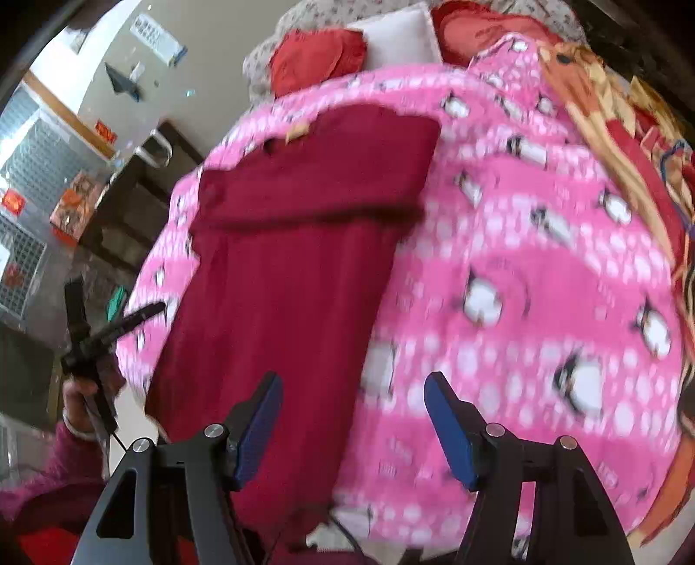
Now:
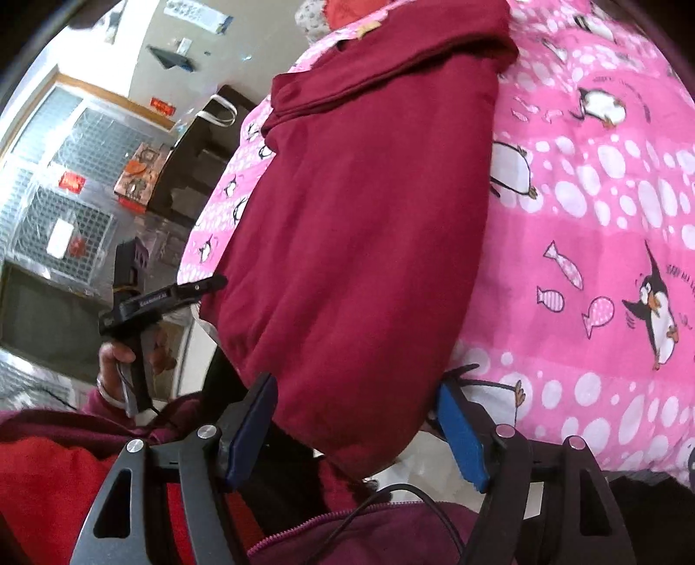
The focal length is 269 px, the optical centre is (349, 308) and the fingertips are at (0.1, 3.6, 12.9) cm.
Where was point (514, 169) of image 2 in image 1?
[381, 371]
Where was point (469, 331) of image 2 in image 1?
[338, 480]
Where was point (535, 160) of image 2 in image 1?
[400, 363]
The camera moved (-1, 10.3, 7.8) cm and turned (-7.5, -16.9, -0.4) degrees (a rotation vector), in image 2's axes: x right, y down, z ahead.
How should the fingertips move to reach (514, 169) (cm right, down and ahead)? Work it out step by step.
Same point in image 1: (381, 371)
Lens distortion: too large to triangulate
Estimated depth ≈ 11.6 cm
Right of the camera ≈ 9.4 cm
Down from the camera ≈ -7.9 cm
From the fingertips = (right, down, depth) - fingertips = (9.4, -7.9, 11.6) - (0.1, 3.6, 12.9) = (9.3, -11.5, -1.3) cm
Between the fingers? no
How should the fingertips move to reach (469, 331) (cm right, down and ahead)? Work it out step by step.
Same point in image 1: (338, 480)
Lens distortion: too large to triangulate
Estimated depth ≈ 11.9 cm
Right of the camera ≈ 5.8 cm
Down from the camera ≈ 1.1 cm
From the fingertips = (right, down, depth) - fingertips = (5.8, 1.1, 11.9) - (0.1, 3.6, 12.9) = (5.7, -2.5, -1.0) cm
Between the fingers? no
